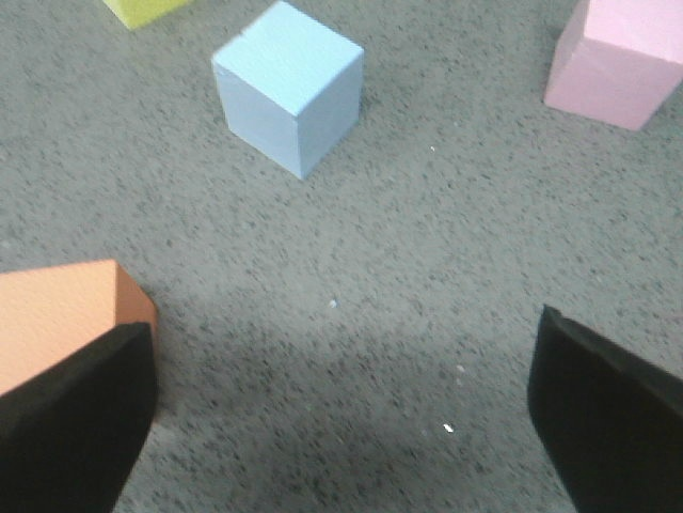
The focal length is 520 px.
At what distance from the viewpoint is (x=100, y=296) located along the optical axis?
219mm

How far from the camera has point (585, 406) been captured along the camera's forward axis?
8.3 cm

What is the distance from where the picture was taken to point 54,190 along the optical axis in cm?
31.1

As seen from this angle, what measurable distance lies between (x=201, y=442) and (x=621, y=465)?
217mm

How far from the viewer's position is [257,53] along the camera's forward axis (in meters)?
0.284

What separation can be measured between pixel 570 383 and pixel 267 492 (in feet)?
0.643

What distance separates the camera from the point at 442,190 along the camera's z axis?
0.321 m

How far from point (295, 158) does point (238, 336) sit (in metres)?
0.105

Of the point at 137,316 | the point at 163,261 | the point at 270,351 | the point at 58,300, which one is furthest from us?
the point at 163,261

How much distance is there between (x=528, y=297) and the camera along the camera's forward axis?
0.957 feet

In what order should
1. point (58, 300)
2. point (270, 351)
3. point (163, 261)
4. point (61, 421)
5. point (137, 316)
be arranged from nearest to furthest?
point (61, 421)
point (58, 300)
point (137, 316)
point (270, 351)
point (163, 261)

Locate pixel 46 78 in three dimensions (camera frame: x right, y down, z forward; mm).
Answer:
(-196, -102, 349)

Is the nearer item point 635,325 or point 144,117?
point 635,325

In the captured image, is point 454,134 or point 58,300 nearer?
point 58,300

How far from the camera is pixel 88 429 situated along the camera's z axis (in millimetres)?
76

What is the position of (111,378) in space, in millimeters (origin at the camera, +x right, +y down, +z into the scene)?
(-36, 23, 82)

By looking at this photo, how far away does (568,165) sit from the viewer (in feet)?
1.094

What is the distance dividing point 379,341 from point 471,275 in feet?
0.216

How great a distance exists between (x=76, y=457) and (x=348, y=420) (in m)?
0.199

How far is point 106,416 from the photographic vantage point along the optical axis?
0.081m

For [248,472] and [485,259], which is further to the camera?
[485,259]

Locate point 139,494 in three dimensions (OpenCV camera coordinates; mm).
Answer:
(-93, 119, 241)

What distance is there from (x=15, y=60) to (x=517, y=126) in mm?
339
